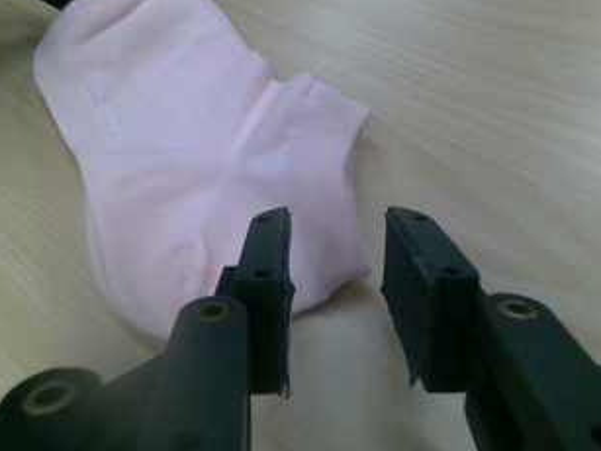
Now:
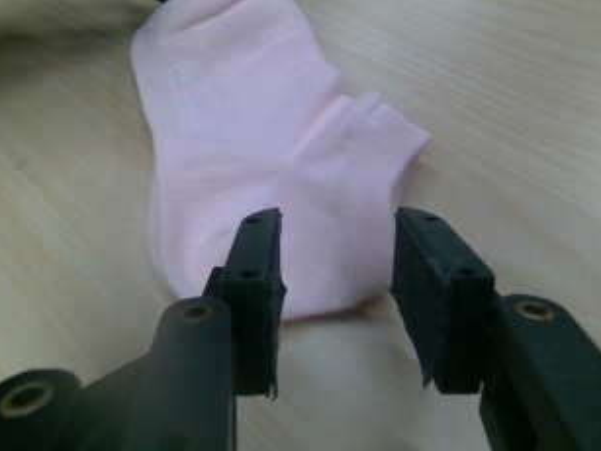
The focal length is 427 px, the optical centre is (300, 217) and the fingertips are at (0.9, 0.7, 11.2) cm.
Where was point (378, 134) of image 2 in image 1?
[319, 115]
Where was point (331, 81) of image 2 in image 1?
[259, 69]
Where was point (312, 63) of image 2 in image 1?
[235, 54]
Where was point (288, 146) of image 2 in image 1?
[227, 143]
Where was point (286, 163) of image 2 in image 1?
[229, 162]
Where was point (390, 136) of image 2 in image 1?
[331, 115]
